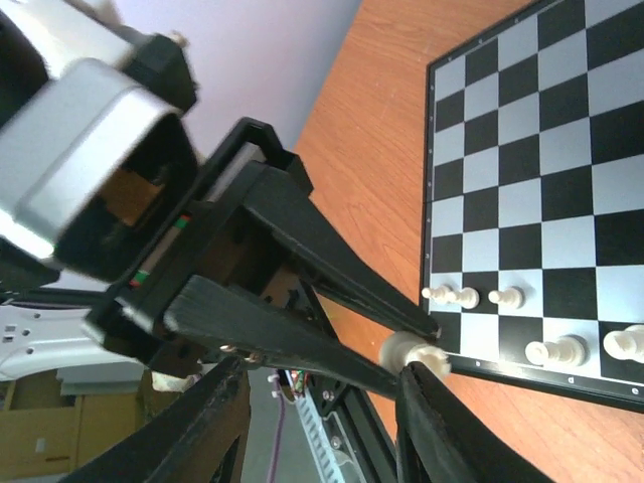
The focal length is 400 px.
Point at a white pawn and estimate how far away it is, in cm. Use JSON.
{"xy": [510, 297], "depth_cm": 26.9}
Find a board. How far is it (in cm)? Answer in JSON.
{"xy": [533, 210], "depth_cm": 26.9}
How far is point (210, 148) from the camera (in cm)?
62.6
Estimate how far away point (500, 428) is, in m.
0.28
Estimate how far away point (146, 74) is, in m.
0.09
